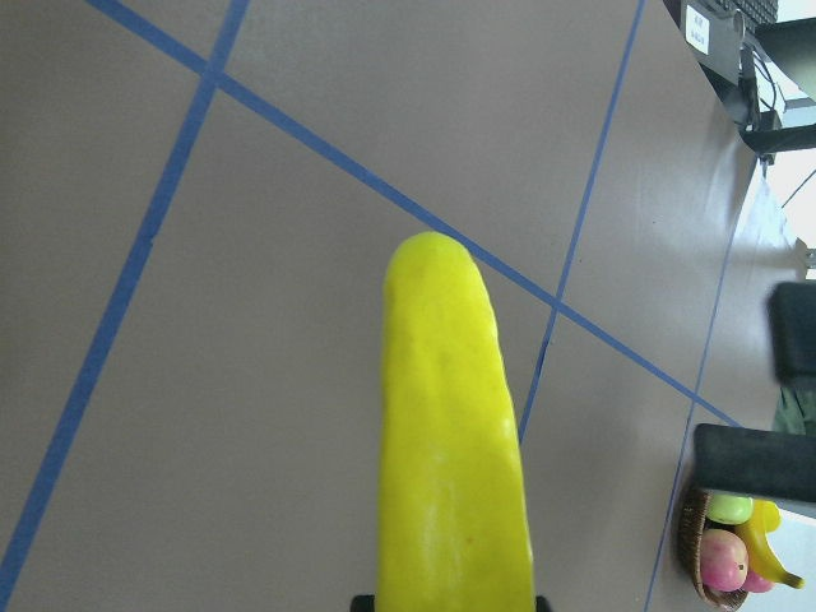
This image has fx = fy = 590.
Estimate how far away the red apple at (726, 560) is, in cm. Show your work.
Real size ≈ 6.6 cm
Opposite edges: (700, 560), (747, 560)
Size in pixels = 747 − 700 = 47 px
Distance = focal length × real size ÷ size in pixels = 590 × 6.6 ÷ 47 = 82.9 cm
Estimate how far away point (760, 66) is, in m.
1.11
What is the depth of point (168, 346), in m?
0.34
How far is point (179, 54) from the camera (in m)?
0.33
